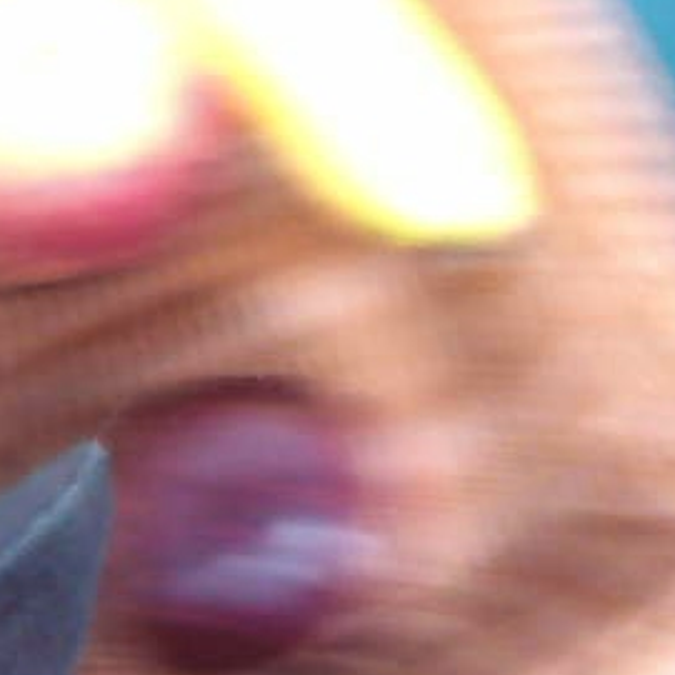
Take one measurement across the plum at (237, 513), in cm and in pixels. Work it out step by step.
Actual size ≈ 5.6 cm
Edges: (228, 668), (245, 381)
Size in pixels = √((245 − 228)² + (668 − 381)²) = 288 px
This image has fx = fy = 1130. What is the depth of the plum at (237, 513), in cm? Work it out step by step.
Depth = focal length × actual size ÷ size in pixels = 1130 × 5.6 ÷ 288 = 22.0 cm
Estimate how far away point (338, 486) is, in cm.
22.4
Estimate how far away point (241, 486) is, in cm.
21.8
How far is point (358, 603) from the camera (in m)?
0.23
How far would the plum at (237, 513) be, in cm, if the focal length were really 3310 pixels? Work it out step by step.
Depth = focal length × actual size ÷ size in pixels = 3310 × 5.6 ÷ 288 = 64.4 cm
